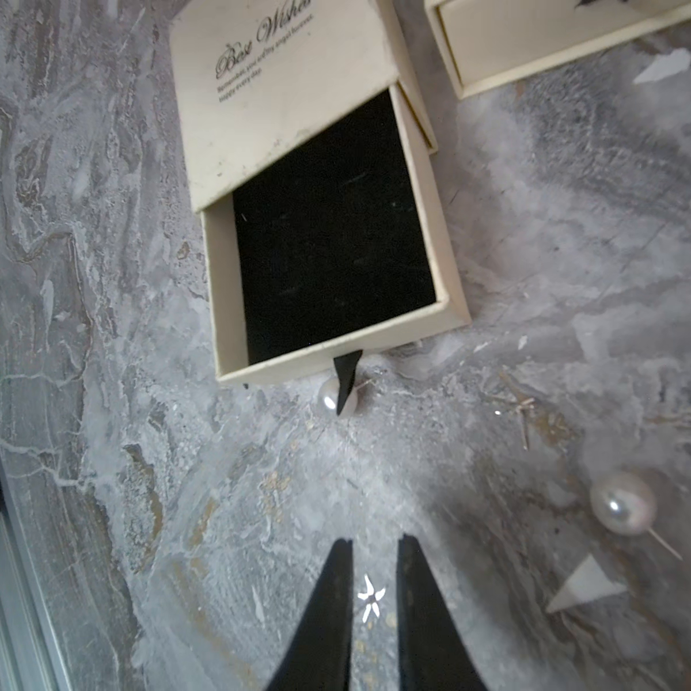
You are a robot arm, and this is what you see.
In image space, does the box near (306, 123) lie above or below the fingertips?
above
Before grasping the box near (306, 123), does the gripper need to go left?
yes
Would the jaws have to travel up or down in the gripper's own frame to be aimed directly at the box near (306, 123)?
up
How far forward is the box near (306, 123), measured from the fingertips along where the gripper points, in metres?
0.065 m
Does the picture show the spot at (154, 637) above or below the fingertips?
below
